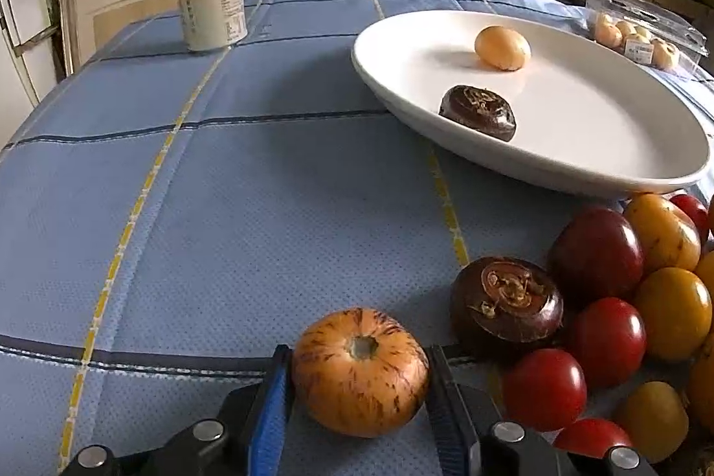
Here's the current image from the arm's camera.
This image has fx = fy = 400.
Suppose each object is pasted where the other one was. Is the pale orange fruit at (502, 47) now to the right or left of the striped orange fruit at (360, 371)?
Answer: left
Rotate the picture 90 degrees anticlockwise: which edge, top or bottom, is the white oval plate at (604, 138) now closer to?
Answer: top
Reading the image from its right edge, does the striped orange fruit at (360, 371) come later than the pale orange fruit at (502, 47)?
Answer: yes
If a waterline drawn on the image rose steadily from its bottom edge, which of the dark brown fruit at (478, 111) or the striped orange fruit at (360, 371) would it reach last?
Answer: the dark brown fruit
